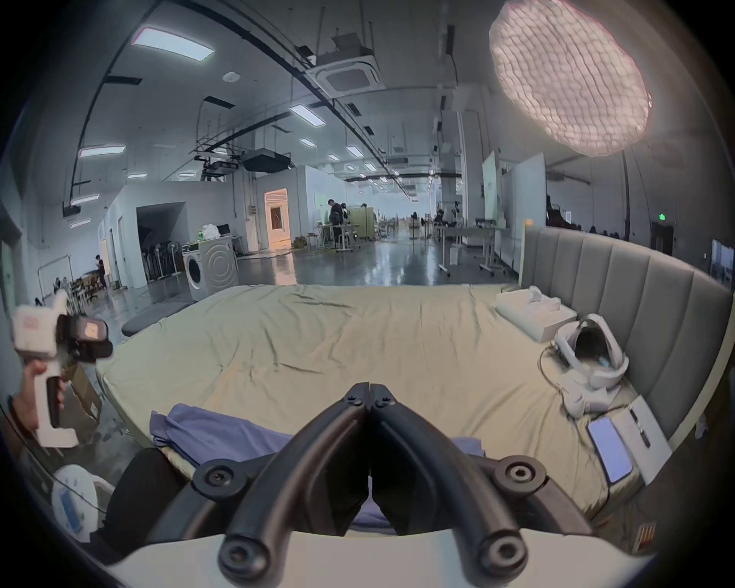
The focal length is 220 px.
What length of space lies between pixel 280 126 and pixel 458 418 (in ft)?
26.49

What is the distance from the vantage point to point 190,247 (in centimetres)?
216.5

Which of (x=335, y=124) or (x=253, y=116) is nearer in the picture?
(x=253, y=116)

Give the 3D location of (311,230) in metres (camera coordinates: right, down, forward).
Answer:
(-1.892, -2.122, 6.925)

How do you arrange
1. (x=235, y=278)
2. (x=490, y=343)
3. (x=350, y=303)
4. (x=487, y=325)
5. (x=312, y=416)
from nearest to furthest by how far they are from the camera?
(x=312, y=416), (x=490, y=343), (x=487, y=325), (x=350, y=303), (x=235, y=278)

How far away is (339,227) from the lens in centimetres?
640.6

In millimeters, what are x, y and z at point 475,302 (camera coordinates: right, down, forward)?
(473, 35, 887)

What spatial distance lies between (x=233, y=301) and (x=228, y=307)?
88 mm

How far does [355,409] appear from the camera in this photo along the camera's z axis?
3.30 inches

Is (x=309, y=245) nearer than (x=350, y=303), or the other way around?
(x=350, y=303)

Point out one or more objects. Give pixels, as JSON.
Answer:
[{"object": "white headset", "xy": [593, 354]}, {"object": "phone", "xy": [610, 448]}, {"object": "grey headboard", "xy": [637, 286]}]

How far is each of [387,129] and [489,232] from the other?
5898 millimetres

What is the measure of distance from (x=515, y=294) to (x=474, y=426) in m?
0.65

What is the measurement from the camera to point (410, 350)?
0.60 metres

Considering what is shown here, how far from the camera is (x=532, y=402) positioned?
0.35 metres

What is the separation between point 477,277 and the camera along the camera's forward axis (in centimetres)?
293.3

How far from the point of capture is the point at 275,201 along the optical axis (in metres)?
6.96

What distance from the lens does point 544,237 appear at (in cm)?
75.4
